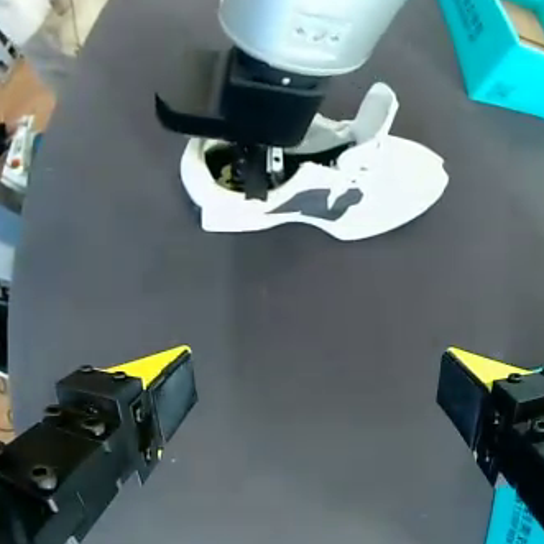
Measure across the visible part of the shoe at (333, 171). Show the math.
Real size ≈ 25.1 cm
Opposite edges: (201, 211), (422, 145)
Size in pixels = √((422 - 201)² + (211 - 145)²) = 231 px
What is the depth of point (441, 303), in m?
0.387
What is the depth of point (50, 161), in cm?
36.8
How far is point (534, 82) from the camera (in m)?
0.415
